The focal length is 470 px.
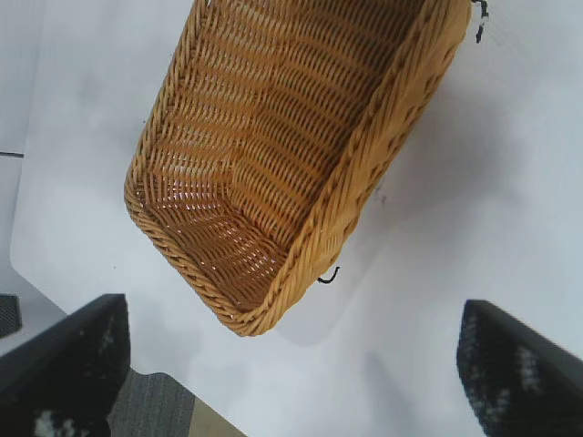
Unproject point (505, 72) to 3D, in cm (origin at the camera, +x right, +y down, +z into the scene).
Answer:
(13.1, -8.6, 29.4)

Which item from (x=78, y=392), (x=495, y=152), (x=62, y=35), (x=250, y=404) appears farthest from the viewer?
(x=62, y=35)

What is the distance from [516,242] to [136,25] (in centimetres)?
45.1

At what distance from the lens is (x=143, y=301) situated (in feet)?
1.690

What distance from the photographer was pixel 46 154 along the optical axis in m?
0.653

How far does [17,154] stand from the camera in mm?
702

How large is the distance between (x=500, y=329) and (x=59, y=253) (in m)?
0.640

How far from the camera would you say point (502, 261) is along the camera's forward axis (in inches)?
11.59

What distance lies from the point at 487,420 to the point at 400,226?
0.233 metres

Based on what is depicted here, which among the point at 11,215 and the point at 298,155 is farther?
the point at 11,215

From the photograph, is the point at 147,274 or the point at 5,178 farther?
the point at 5,178

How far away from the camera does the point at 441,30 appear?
0.242 m

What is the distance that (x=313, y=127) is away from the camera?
0.373 m

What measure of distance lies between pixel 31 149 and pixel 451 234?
618 millimetres

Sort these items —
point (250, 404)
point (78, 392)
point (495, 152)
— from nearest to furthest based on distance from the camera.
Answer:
1. point (78, 392)
2. point (495, 152)
3. point (250, 404)

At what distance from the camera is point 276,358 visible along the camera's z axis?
1.299ft

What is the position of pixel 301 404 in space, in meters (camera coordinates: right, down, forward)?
(0.005, 0.158, 0.378)

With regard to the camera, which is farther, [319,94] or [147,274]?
[147,274]

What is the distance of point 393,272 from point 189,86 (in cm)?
21.0

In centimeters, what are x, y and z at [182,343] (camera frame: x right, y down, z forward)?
(-11.5, 13.7, 47.2)

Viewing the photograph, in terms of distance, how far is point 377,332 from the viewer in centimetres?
34.4

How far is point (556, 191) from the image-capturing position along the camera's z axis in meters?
0.277

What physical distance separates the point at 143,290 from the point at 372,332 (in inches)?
11.09
